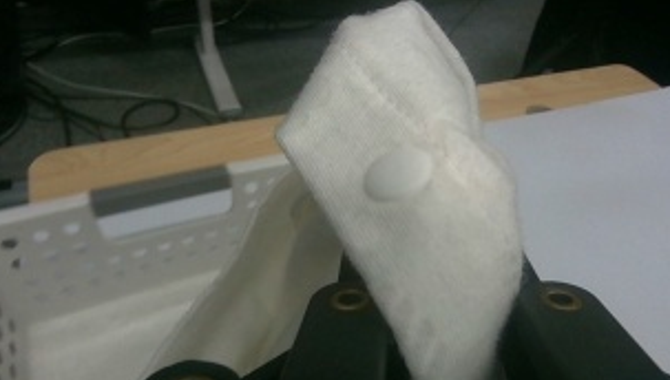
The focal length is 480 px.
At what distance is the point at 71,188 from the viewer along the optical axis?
1.407ft

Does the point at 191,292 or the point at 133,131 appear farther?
the point at 133,131

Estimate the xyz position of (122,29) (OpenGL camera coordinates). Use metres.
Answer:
(-0.664, 0.504, -1.593)

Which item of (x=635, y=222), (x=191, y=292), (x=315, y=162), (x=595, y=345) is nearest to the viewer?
(x=595, y=345)

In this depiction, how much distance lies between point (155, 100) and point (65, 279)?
1.379 m

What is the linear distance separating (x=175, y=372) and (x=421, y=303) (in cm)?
3.6

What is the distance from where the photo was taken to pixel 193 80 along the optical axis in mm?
1674

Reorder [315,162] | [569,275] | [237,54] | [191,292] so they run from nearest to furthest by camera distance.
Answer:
[315,162]
[191,292]
[569,275]
[237,54]

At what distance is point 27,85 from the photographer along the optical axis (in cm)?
155.8

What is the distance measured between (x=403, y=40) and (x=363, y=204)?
34 millimetres

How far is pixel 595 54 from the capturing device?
1.332 meters

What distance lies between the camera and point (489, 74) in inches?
73.84

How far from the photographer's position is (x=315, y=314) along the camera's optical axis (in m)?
0.073

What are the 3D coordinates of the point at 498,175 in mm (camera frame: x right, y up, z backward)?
(28, 2, -79)

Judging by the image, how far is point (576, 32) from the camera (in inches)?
55.19

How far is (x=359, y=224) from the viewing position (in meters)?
0.078

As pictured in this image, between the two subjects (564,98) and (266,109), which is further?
(266,109)

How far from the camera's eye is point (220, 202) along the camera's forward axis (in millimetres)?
392

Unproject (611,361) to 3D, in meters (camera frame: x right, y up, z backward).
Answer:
(0.035, -0.022, -0.056)

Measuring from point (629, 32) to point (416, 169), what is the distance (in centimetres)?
141.9

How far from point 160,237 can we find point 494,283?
274 millimetres

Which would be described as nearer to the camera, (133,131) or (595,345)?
(595,345)
